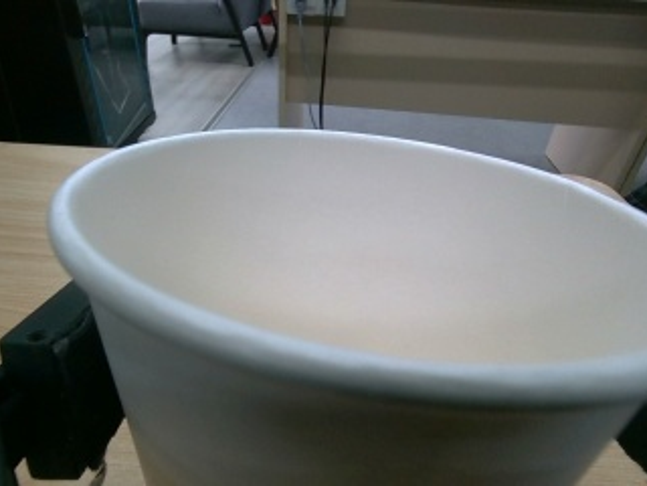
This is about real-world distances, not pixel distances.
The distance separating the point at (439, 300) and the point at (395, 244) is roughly 1.7 cm.
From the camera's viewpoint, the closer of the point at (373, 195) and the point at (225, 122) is the point at (373, 195).
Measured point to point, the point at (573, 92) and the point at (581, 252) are 157.3 cm apart.
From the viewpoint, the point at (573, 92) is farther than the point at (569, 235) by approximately 130.6 cm.
